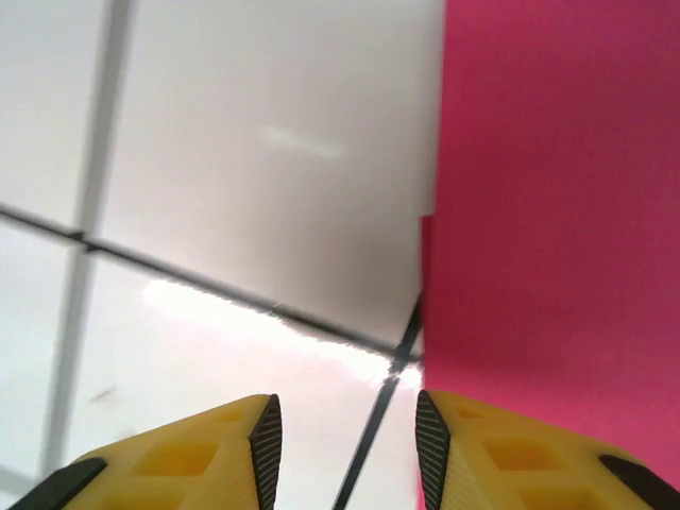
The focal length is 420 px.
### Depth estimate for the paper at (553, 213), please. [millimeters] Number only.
106

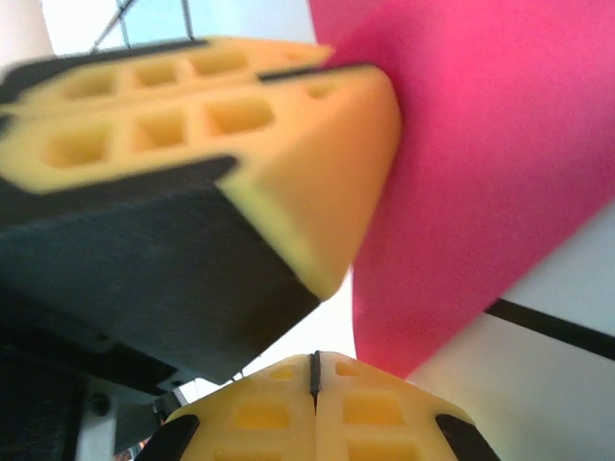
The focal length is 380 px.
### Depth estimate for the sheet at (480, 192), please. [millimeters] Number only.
64

